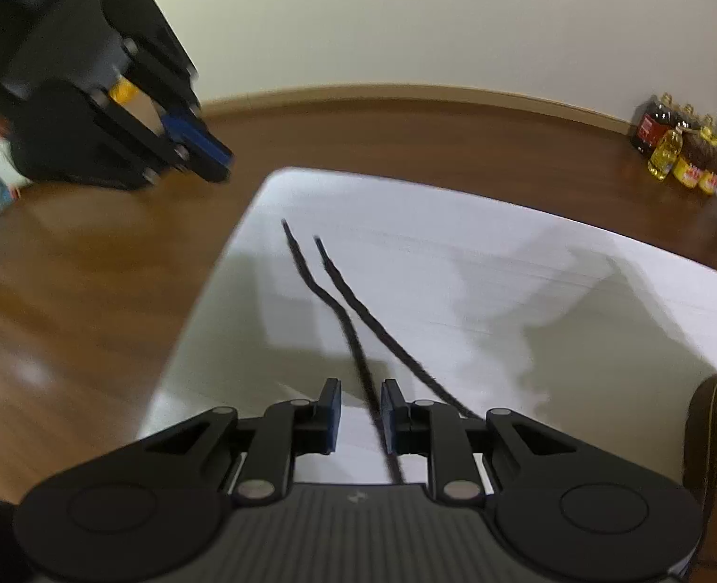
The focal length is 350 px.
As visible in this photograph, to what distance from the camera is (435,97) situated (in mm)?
1333

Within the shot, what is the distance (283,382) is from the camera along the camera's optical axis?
147mm

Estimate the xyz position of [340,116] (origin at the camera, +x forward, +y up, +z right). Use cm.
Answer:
(131.4, 71.6, -7.6)

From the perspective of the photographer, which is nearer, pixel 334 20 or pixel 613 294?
pixel 613 294

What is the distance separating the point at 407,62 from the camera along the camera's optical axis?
4.002 ft

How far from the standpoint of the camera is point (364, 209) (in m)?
0.196

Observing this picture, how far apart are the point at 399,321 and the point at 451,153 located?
1.136 meters

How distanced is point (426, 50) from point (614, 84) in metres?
0.821

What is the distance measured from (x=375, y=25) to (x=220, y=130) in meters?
0.812

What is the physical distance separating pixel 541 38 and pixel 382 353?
4.773 ft

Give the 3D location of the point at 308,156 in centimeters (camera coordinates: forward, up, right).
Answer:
(120.4, 49.0, -18.2)

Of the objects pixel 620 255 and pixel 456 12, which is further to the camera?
pixel 456 12

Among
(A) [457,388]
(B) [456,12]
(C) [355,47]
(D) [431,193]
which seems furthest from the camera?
(C) [355,47]

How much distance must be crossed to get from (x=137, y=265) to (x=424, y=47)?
136.8 centimetres

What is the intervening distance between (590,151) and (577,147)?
0.060 meters

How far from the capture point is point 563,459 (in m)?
0.054

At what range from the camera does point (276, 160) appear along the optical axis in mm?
1222

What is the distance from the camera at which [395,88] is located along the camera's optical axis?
1336 millimetres

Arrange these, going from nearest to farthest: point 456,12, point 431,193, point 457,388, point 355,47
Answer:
1. point 457,388
2. point 431,193
3. point 456,12
4. point 355,47

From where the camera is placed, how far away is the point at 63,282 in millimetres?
1124

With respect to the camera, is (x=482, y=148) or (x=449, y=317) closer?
(x=449, y=317)

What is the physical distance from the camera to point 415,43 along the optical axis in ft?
3.709

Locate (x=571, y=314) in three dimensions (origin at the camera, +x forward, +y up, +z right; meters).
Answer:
(0.154, -0.011, 0.107)
